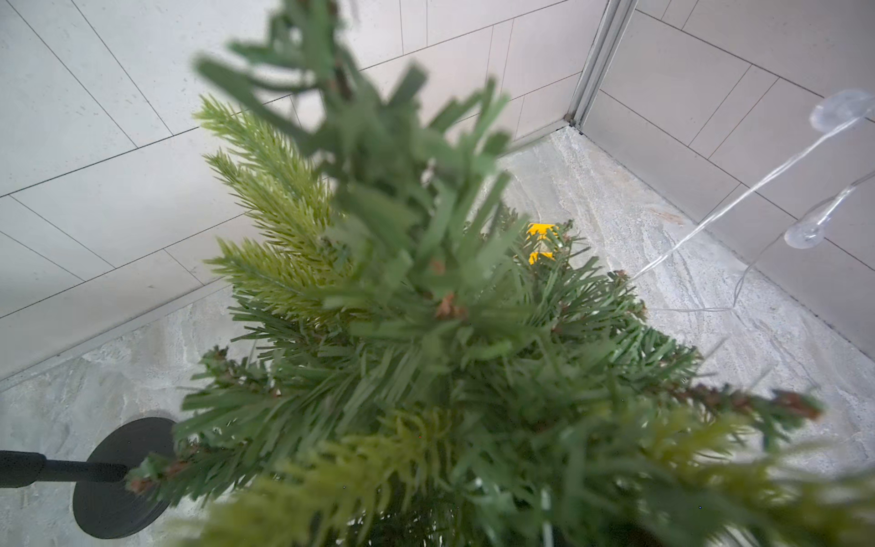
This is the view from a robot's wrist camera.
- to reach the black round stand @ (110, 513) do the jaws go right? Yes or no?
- No
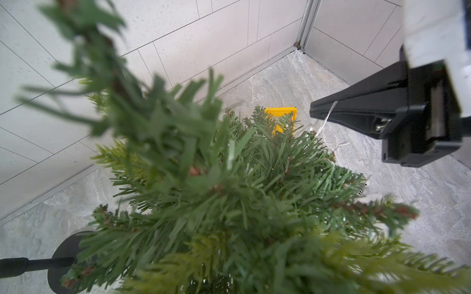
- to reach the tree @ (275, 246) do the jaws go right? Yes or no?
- Yes
